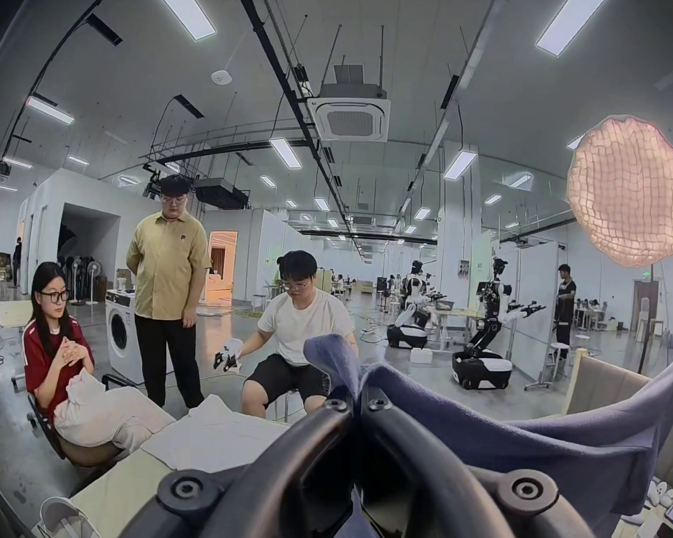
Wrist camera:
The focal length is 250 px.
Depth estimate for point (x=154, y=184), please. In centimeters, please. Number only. 567.4
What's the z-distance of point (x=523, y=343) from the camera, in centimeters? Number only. 259.4
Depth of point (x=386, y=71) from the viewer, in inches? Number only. 141.8
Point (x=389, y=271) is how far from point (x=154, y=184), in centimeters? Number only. 744.4
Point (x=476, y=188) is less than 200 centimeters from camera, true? No
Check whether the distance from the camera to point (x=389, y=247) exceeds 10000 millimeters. No
